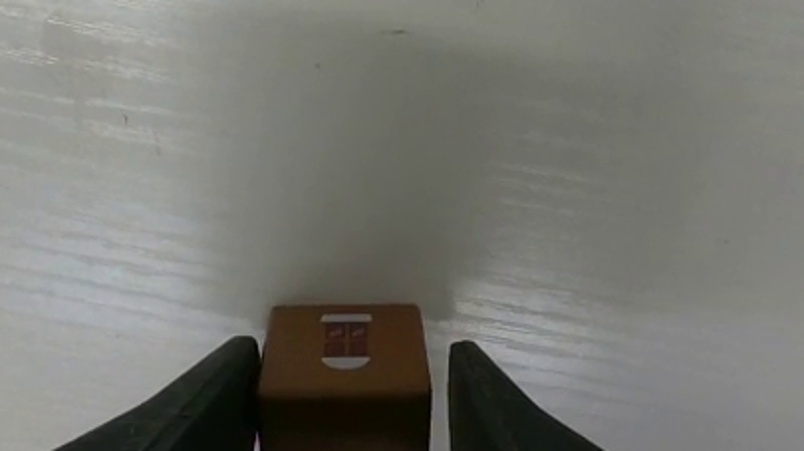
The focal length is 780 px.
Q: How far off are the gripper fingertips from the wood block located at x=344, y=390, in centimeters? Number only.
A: 2.0
